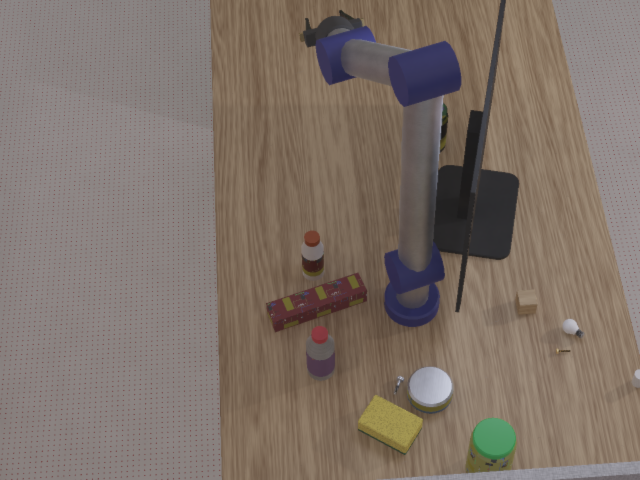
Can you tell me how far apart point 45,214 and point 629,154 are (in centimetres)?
177.7

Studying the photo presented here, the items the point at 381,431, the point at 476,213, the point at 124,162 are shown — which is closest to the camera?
the point at 381,431

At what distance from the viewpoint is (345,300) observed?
2.44 metres

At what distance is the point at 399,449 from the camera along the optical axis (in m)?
2.27

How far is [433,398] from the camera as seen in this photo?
7.559ft

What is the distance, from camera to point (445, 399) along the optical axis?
2.30 m

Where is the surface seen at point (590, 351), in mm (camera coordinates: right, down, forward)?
(512, 211, 2395)

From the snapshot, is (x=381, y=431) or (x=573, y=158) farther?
(x=573, y=158)

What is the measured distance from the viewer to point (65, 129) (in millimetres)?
3968

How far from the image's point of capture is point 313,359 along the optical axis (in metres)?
2.31

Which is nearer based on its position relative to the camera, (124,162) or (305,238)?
(305,238)

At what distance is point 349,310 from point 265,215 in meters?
0.29

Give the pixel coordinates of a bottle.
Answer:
(312, 256)

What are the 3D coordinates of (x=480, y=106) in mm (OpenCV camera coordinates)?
(350, -291, 2756)

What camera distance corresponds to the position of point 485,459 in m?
2.15

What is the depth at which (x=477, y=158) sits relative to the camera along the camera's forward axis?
6.900 ft

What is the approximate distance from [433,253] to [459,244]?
0.722 ft

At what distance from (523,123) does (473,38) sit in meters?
0.27
